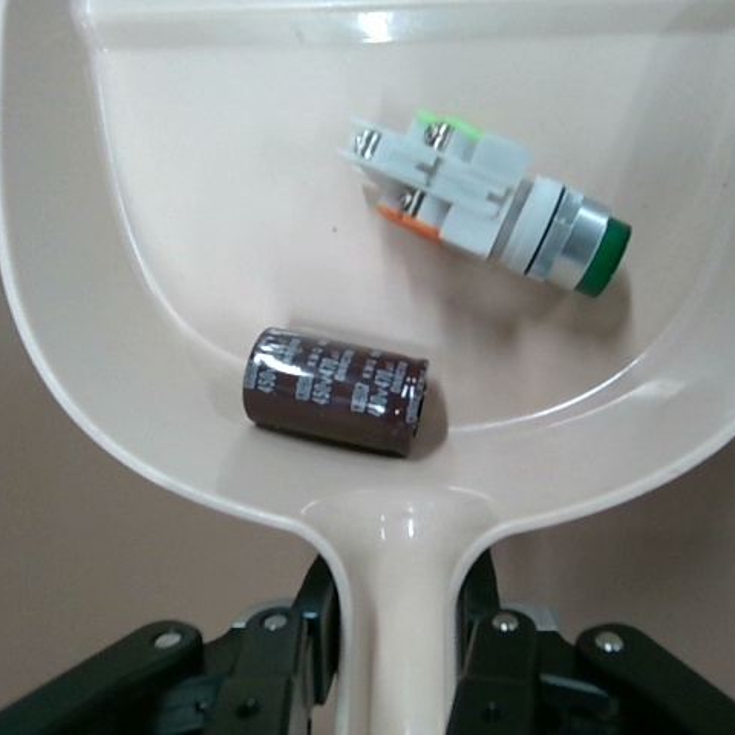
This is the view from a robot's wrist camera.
Prompt: How far off is the dark cylinder at (311,386) from whoever took this picture (m)? Leave out the unit.
Response: 0.188

Prompt: What size is the dark cylinder at (311,386) along its longest edge (m)? Leave out the unit.
Response: 0.057

Prompt: How much jaw opening does the dark cylinder at (311,386) require (m)? Leave out the unit.
Response: 0.031

